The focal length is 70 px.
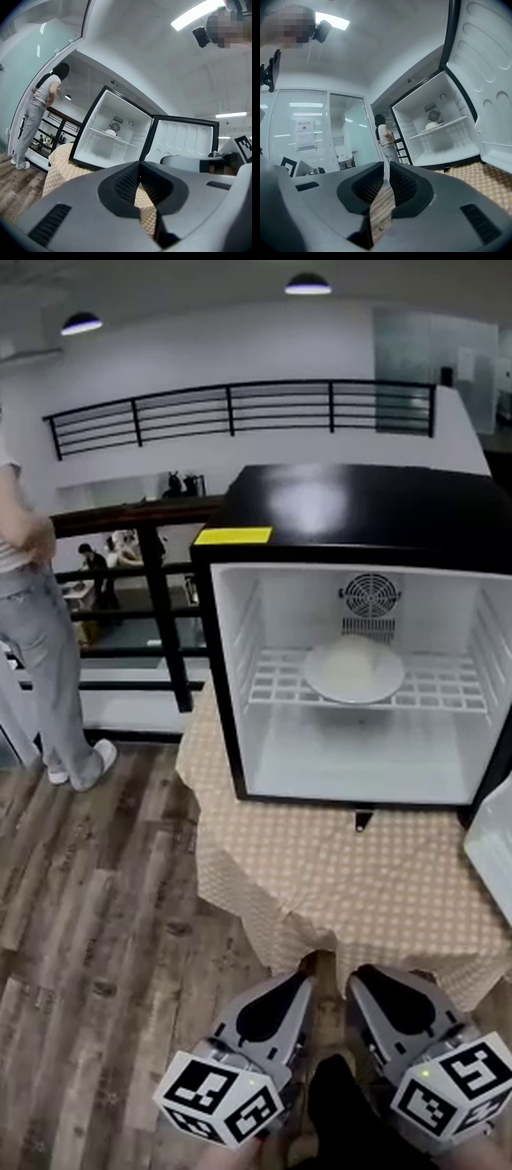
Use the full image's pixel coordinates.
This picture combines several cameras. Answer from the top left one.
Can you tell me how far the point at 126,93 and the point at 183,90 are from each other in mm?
2430

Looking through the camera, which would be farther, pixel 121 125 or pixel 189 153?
pixel 121 125

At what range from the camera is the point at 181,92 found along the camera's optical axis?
2389 mm

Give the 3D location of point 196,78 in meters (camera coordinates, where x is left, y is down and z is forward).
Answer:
(-2.391, -1.699, 1.660)

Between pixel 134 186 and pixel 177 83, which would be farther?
pixel 177 83

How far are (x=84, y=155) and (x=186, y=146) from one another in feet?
1.959

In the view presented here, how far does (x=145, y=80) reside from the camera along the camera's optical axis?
1.770m

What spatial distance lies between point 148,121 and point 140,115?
0.075 metres

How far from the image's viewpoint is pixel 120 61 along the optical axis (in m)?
1.472

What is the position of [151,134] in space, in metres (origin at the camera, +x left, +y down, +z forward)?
(-0.168, 0.054, 0.464)

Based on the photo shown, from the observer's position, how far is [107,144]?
609mm

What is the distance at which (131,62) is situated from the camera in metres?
1.613

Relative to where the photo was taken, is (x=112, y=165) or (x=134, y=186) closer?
(x=134, y=186)

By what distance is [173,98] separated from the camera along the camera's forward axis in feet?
7.593

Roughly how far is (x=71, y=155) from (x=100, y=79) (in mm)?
3413

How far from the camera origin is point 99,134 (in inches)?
23.29

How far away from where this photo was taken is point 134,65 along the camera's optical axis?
163.3cm
